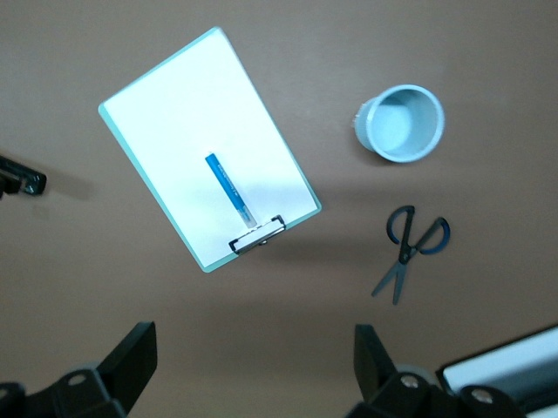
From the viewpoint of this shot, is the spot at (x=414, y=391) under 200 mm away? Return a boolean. true
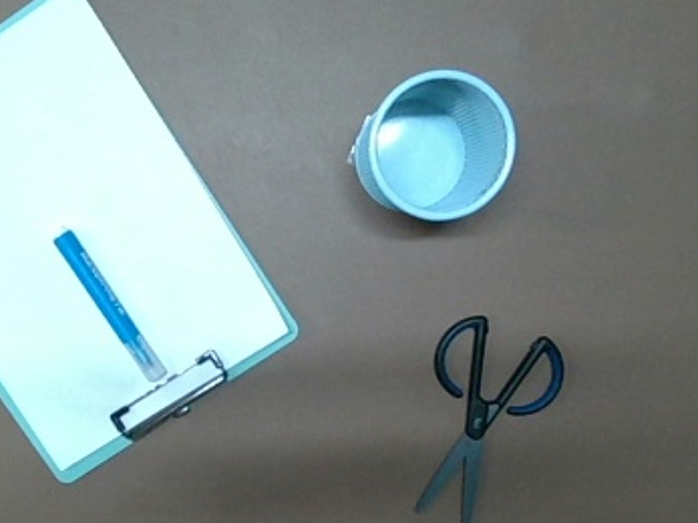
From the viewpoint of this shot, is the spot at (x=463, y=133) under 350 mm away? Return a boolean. false
